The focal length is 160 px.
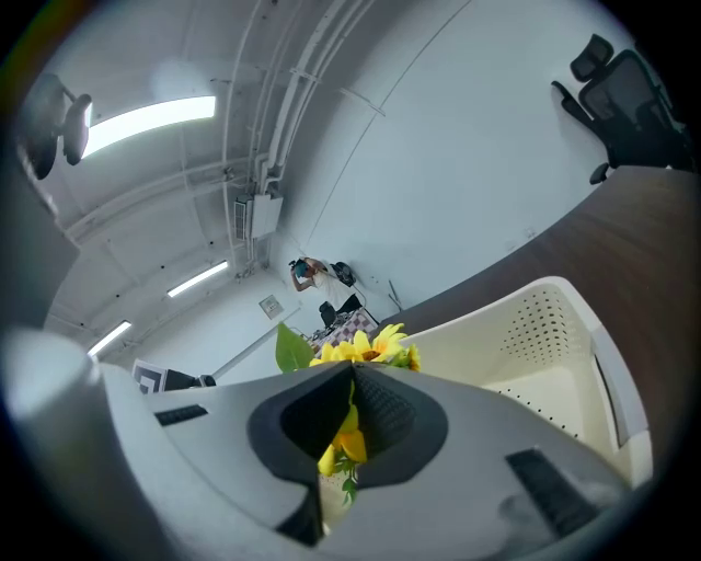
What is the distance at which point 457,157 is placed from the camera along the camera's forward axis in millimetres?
1041

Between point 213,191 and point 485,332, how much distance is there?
2925mm

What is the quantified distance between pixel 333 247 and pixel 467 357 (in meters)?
2.430

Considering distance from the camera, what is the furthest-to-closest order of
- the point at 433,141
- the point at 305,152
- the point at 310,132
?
the point at 305,152 > the point at 310,132 > the point at 433,141

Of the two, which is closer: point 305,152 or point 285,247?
point 305,152

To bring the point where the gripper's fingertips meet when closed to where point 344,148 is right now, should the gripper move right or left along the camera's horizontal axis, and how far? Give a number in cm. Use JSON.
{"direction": "left", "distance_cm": 8.2}

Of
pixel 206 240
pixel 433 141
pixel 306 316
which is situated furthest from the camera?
pixel 306 316

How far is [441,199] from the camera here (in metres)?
1.313

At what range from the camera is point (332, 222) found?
226.0 centimetres

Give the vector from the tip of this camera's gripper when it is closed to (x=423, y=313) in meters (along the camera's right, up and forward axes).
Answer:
(0.273, -0.084, 0.480)

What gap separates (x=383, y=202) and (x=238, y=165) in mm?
2128

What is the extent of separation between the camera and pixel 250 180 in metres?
1.968

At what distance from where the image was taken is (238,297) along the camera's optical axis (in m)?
3.640

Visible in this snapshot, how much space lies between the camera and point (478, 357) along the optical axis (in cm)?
17.6

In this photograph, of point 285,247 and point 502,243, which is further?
point 285,247

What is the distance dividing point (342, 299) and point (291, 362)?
6.167ft

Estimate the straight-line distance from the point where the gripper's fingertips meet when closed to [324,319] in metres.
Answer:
3.420

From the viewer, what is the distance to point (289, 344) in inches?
8.14

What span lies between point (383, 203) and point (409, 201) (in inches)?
11.11

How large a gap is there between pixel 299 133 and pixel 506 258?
2.615 metres

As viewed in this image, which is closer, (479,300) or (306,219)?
(479,300)

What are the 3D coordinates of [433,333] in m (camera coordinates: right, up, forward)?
(0.111, -0.077, 0.208)

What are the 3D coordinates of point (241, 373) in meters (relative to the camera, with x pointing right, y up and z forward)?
(-2.493, -2.150, 3.007)

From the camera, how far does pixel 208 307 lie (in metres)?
3.147

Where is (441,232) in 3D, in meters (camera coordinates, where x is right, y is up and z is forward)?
(0.868, 0.434, 1.463)

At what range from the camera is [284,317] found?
13.410 feet

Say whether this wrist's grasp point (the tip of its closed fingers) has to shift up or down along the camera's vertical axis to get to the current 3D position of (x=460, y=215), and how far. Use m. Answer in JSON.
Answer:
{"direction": "up", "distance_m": 0.611}
